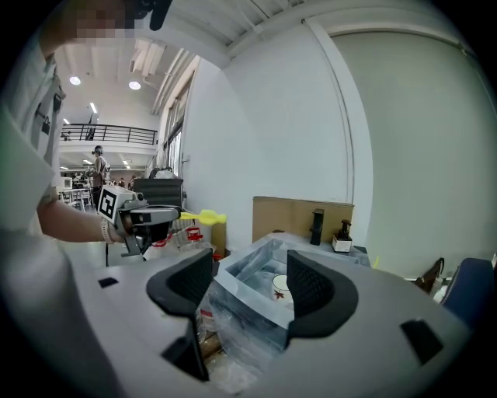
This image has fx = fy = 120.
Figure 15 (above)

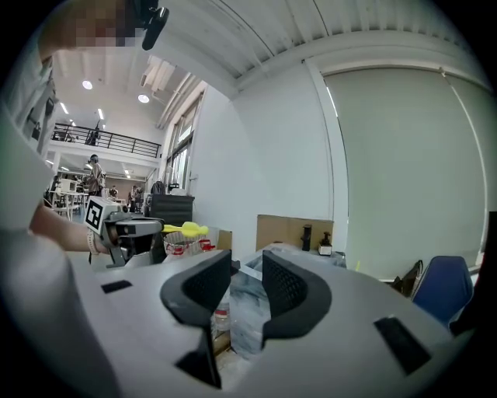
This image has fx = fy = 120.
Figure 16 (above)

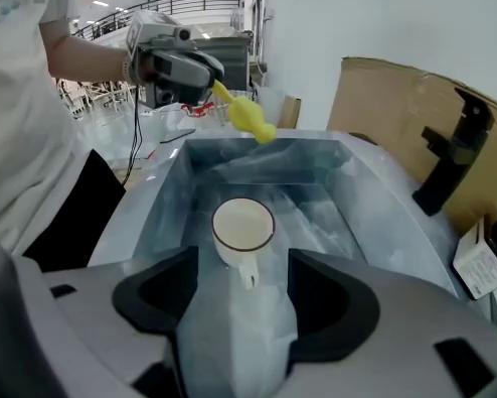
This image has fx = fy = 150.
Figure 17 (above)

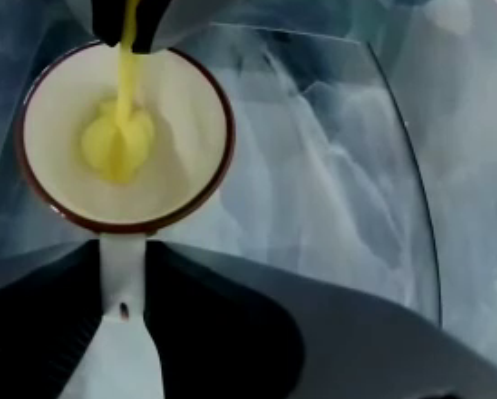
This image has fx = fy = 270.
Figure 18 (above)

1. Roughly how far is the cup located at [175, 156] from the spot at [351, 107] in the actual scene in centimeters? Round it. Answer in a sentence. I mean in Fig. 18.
The Euclidean distance from the cup located at [175, 156] to the spot at [351, 107] measures 20 cm.
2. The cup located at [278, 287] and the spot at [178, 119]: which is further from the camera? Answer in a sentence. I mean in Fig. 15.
Of the two, the cup located at [278, 287] and the spot at [178, 119], the farther is the spot at [178, 119].
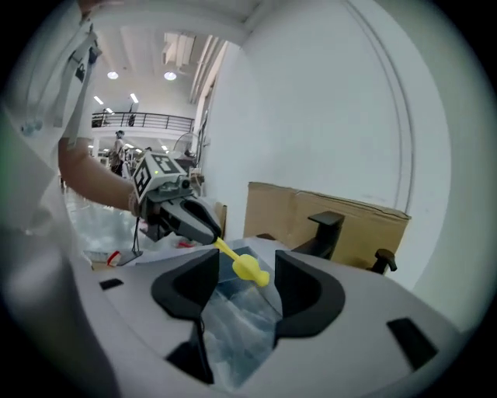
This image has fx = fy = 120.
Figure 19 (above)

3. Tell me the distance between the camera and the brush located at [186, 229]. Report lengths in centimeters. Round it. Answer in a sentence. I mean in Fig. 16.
The brush located at [186, 229] appears at a camera distance of 23 cm.
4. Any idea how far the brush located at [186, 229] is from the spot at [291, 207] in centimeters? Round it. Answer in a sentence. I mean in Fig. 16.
Measured in 3D, the distance from the brush located at [186, 229] to the spot at [291, 207] is 82 cm.
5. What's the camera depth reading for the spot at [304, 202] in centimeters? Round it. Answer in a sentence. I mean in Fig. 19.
The z-distance from the camera to the spot at [304, 202] is 34 cm.
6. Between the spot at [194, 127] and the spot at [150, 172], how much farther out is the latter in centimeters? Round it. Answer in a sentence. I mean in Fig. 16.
Along the depth axis, the spot at [150, 172] lies beyond the spot at [194, 127] by 276 cm.
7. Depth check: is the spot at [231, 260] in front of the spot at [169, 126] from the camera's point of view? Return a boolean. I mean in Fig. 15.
True
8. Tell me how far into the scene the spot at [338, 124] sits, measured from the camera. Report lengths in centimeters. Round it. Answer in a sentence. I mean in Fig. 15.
The distance between the lens and the spot at [338, 124] is 49 cm.
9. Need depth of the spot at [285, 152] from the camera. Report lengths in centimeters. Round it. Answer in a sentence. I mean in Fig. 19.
The spot at [285, 152] lies at roughly 45 cm from the camera.
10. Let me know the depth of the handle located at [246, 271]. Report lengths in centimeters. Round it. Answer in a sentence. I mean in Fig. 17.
The distance between the lens and the handle located at [246, 271] is 16 cm.
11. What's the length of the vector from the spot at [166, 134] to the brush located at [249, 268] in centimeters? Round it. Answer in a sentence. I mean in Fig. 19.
The straight-line distance between the spot at [166, 134] and the brush located at [249, 268] is 693 cm.
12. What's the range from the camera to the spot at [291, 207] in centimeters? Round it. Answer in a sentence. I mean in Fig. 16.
The photo places the spot at [291, 207] at a depth of 90 cm.
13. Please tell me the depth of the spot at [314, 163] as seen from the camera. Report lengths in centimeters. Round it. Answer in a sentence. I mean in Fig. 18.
The photo places the spot at [314, 163] at a depth of 22 cm.
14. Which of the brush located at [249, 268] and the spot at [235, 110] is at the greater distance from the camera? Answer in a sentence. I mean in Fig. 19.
Given the brush located at [249, 268] and the spot at [235, 110], the farther one from the lens is the spot at [235, 110].
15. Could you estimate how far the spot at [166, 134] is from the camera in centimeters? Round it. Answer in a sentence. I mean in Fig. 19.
The camera sees the spot at [166, 134] at a depth of 476 cm.
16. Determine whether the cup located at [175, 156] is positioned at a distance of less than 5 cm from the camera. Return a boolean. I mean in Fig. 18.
False
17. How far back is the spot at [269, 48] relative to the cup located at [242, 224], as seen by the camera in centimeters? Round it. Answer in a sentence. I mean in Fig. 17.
The depth of the spot at [269, 48] exceeds that of the cup located at [242, 224] by 95 cm.
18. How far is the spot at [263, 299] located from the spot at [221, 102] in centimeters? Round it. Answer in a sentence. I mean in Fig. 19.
The spot at [221, 102] lies at a distance from the spot at [263, 299] of about 185 cm.
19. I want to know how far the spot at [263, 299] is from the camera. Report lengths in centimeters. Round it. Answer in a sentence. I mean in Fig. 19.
The distance from the camera to the spot at [263, 299] comes out to 30 cm.
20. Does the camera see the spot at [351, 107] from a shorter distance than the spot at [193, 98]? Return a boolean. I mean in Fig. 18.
False
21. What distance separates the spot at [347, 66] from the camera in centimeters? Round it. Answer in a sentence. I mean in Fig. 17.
As far as I can tell, the spot at [347, 66] is 33 cm from the camera.
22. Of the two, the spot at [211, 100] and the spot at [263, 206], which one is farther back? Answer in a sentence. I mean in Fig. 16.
Of the spot at [211, 100] and the spot at [263, 206], the camera is farther from the spot at [211, 100].
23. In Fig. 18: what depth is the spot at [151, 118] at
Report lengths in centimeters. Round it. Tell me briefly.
The spot at [151, 118] is at a depth of 10 cm.
